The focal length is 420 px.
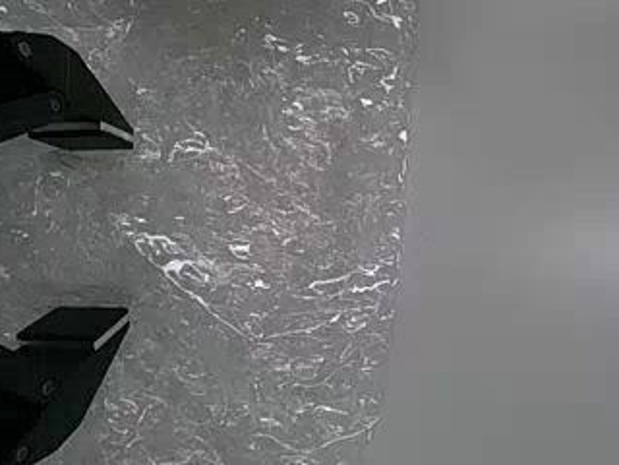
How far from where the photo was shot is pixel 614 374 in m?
0.230

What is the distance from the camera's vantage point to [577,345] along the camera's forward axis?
0.744 feet

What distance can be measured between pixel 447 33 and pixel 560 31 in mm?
87

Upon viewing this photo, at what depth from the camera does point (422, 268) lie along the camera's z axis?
0.208 meters

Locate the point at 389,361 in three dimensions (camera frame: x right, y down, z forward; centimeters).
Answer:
(3.7, 6.0, 19.5)

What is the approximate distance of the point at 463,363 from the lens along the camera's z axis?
0.205 m

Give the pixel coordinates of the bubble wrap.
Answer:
[281, 194]

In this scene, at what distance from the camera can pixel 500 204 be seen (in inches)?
9.02

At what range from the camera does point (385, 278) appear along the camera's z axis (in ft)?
0.662

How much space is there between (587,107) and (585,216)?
0.072 m

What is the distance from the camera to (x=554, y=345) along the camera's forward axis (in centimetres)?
22.3

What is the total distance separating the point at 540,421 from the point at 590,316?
2.62 inches

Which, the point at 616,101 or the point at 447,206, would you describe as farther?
the point at 616,101

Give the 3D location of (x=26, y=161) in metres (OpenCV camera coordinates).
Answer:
(-0.114, -0.028, 0.168)

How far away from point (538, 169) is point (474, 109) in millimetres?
52

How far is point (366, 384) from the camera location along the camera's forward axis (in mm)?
190
